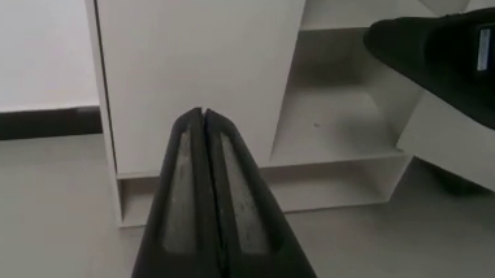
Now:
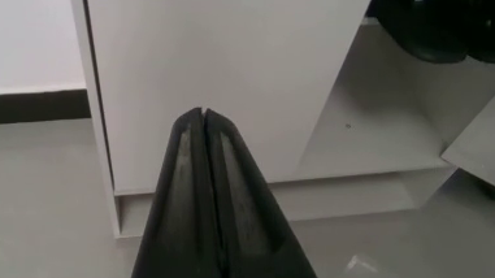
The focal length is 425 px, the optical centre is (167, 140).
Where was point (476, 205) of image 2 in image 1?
[437, 200]
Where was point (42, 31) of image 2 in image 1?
[59, 55]
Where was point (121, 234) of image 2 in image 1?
[123, 222]
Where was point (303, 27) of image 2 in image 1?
[259, 24]
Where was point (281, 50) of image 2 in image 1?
[245, 42]
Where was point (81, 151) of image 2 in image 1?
[89, 160]
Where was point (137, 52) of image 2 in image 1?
[137, 43]
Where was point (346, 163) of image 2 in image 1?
[313, 151]
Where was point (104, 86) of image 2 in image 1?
[112, 71]
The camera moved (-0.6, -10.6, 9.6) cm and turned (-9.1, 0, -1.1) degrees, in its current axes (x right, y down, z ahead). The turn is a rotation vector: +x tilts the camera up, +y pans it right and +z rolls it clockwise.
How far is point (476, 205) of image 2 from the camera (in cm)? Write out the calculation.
Match in image 1: (437, 200)
Lens distortion: too large to triangulate
Estimated depth ~ 64.9 cm
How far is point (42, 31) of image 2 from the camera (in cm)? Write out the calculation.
Match in image 1: (59, 55)
Lens distortion: small
With the camera's turn undone = (59, 55) rotated by (9.1, 0, 1.1) degrees = (56, -20)
Disparity in y = -20 - 31 = -51 px
Pixels from centre = -20 - 140 = -160 px
Depth = (focal length * move down - pixels from centre * move ahead) / disparity = (425 * (-10.6) - (-160) * 9.6) / (-51) = (-4505 - (-1536)) / (-51) = -2969 / (-51) = 58.2 cm
